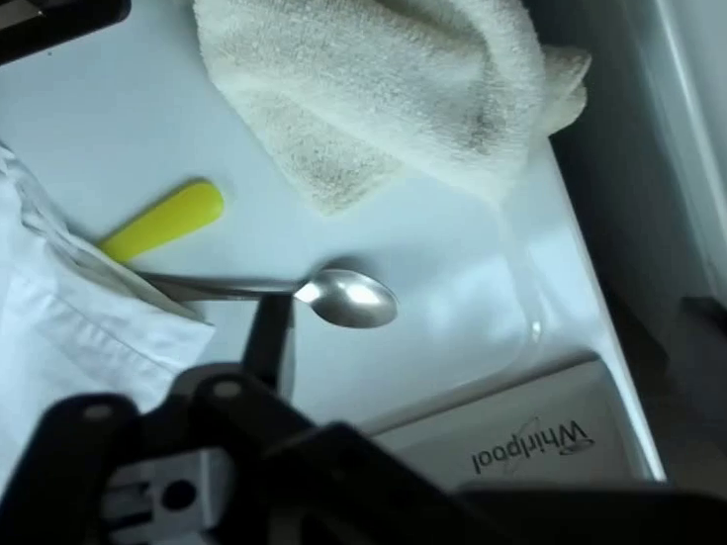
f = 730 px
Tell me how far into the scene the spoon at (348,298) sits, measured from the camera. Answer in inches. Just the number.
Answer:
15.7
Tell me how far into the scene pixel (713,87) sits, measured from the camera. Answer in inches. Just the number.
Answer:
14.5
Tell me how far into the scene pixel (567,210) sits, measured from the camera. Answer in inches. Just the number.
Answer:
15.2
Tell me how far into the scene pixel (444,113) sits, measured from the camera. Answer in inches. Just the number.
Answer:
12.9
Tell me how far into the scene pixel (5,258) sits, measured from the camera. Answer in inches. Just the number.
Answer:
12.9
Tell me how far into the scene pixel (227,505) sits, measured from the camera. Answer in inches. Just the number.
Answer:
4.7
